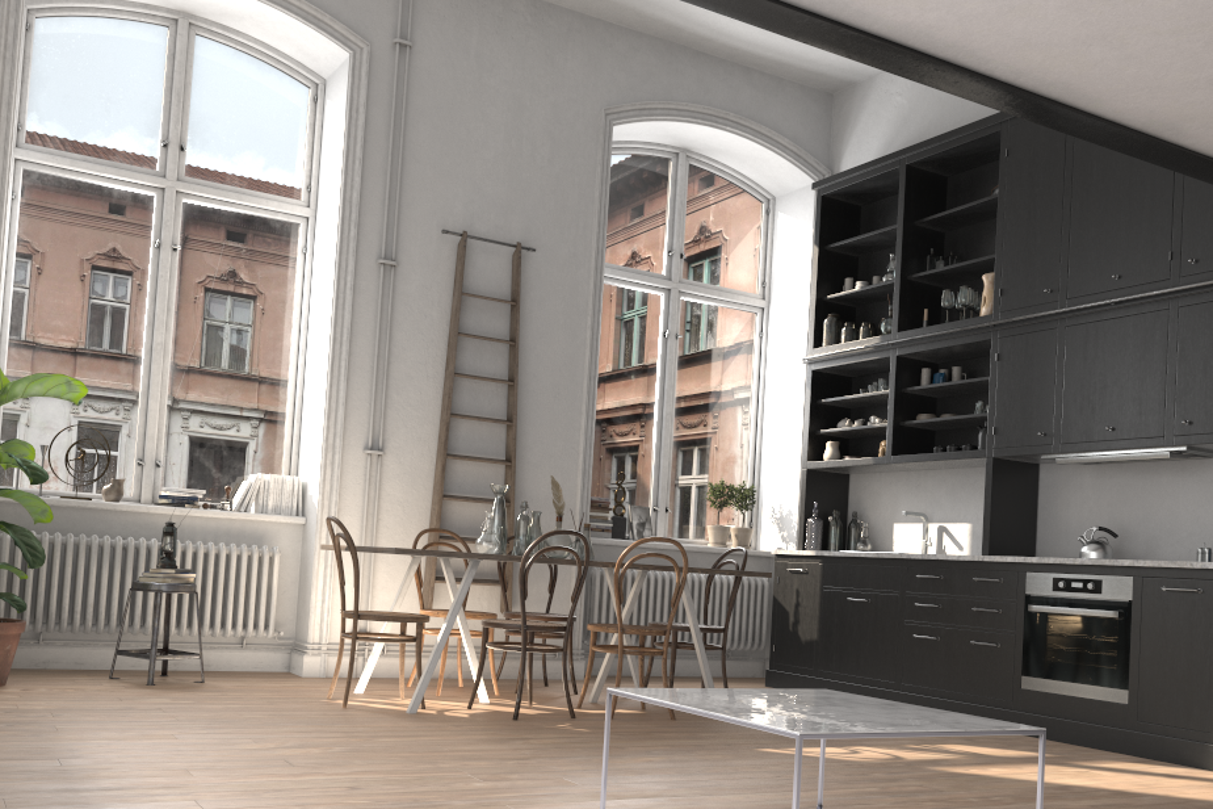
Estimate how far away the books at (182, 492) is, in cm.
685.5
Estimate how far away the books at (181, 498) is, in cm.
683.6
